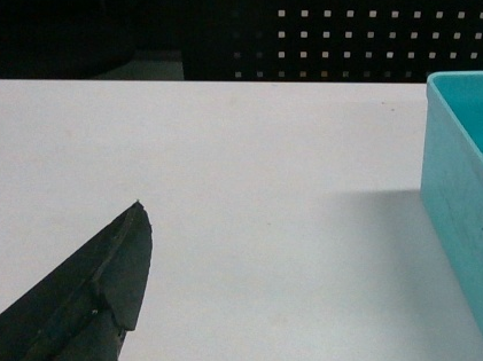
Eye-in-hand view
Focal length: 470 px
How far must the jaws travel forward to reach the level of the turquoise box? Reply in plain English.
=> 13.2 centimetres ahead.
Q: lateral offset of the turquoise box from the end effector's fingertips. Reply in plain English.
=> 8.7 centimetres to the right, approximately.
